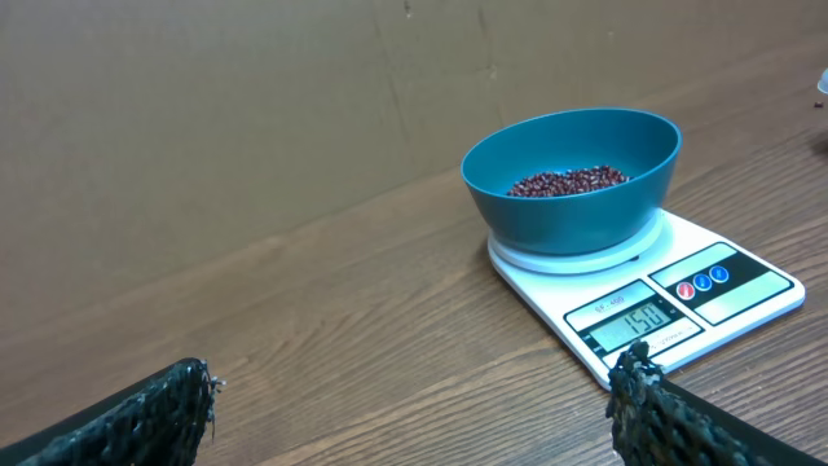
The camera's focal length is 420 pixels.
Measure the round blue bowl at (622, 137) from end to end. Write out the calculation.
Actual size ≈ 13.7 cm
Edges: (474, 200), (674, 164)
Size in pixels = √((674 − 474)² + (200 − 164)²) = 203 px
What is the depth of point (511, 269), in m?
0.35
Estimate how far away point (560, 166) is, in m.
0.42
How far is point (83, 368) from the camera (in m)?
0.45
